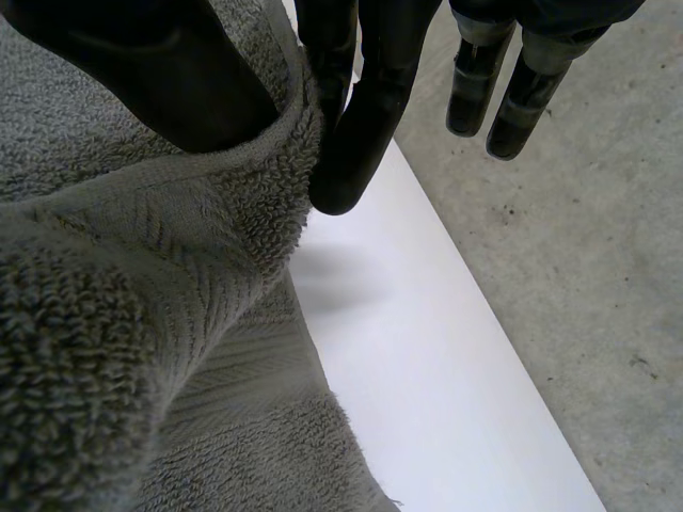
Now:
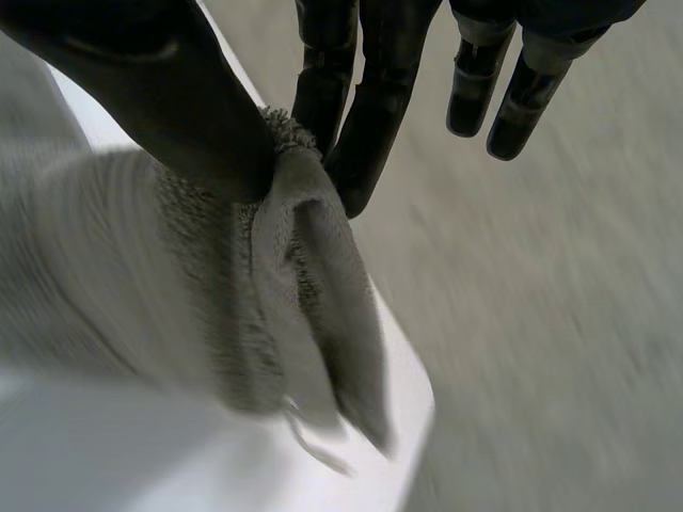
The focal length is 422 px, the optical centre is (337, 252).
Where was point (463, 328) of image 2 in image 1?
out of view
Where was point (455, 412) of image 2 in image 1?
out of view
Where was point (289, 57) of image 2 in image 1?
[473, 162]
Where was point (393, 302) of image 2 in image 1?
[602, 487]
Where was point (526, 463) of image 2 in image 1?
out of view
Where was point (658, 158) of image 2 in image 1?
out of view
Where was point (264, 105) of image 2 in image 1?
[434, 214]
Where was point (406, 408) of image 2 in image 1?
out of view
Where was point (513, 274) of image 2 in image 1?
out of view
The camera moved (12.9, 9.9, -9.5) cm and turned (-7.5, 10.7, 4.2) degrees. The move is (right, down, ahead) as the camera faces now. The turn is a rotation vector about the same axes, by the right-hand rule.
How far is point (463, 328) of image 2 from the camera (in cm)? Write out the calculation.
In image 1: out of view, so can't triangulate
Depth by eye ~ 58.8 cm
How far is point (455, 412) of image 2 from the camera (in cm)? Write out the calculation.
In image 1: out of view, so can't triangulate
Depth by eye ~ 61.5 cm
